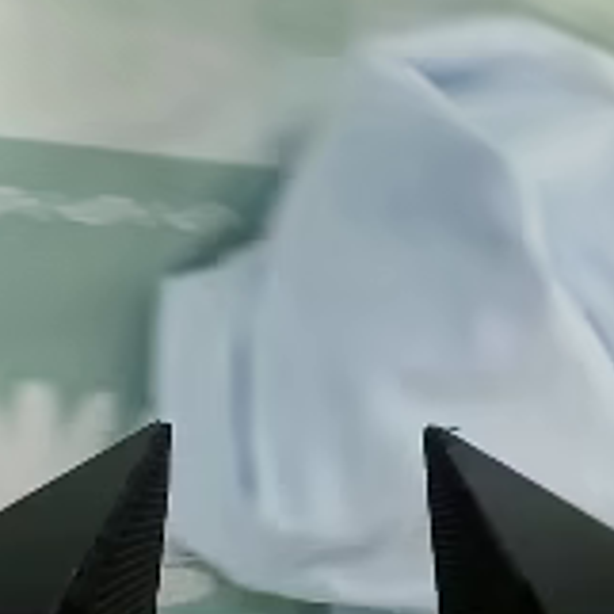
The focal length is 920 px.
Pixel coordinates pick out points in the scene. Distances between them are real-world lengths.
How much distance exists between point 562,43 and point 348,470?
196 millimetres

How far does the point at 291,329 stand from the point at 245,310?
19 mm

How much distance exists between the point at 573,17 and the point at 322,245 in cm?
15.4

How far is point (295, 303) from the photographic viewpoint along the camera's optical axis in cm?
32.0

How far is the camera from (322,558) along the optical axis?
32.8 centimetres

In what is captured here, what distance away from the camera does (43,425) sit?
0.920 feet

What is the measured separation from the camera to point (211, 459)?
0.311 m

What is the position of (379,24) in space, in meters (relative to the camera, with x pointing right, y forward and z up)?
(0.026, 0.330, 0.101)

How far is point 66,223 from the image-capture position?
10.95 inches

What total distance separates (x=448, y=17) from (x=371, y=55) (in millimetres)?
39

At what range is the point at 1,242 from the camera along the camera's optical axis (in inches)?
10.58

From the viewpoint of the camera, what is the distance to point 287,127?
315 millimetres

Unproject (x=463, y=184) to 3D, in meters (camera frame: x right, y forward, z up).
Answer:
(0.058, 0.341, 0.045)

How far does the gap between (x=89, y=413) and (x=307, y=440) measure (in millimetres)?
78

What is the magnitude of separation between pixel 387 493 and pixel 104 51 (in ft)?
0.584

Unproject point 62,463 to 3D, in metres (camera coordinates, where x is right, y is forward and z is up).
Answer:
(-0.076, 0.284, -0.049)

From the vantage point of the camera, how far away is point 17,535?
3.30 inches

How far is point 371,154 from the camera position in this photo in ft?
1.081
